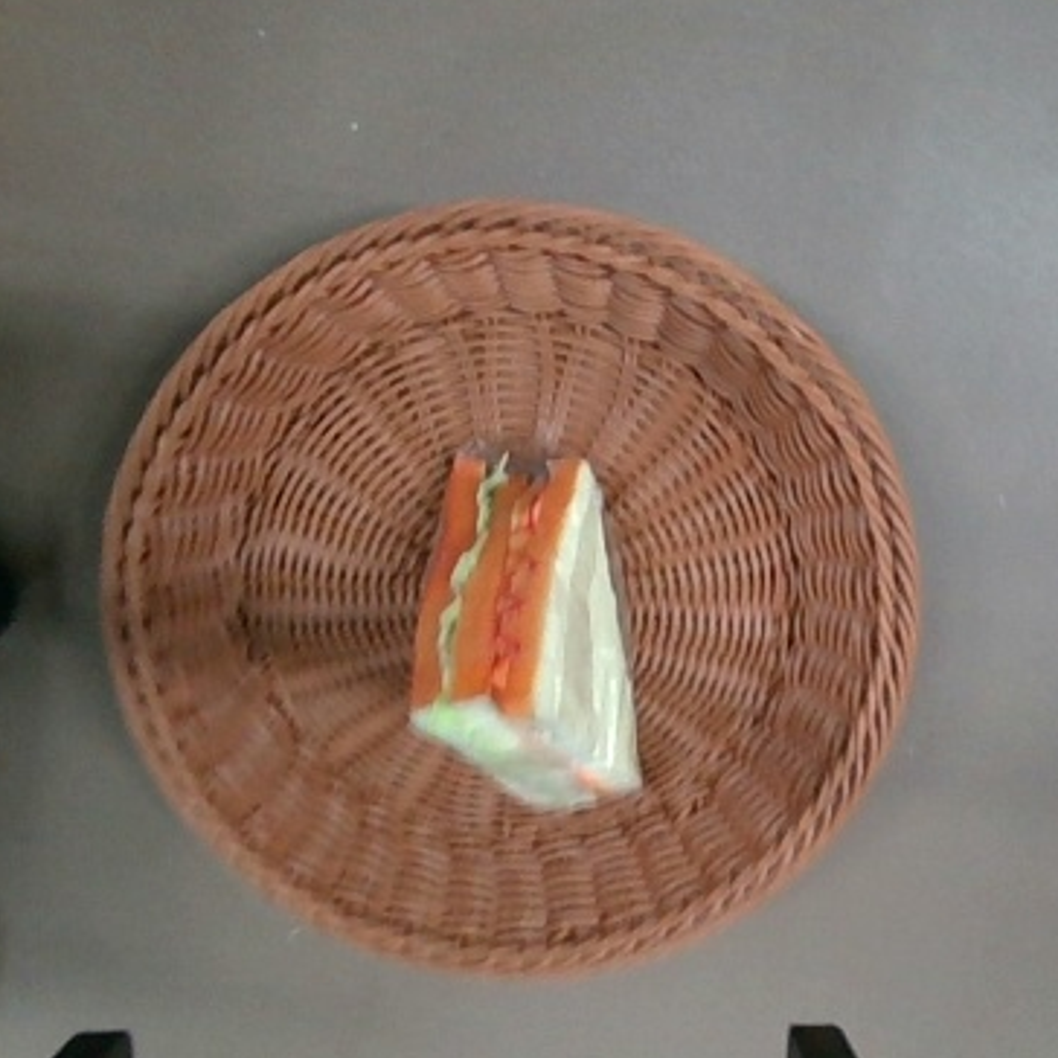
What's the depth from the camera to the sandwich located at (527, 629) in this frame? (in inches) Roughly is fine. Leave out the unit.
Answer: 14
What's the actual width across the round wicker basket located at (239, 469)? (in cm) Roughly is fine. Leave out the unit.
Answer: 29
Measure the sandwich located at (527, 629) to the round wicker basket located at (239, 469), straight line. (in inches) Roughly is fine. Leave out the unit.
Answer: 6
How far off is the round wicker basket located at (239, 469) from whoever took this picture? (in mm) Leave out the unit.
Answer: 418
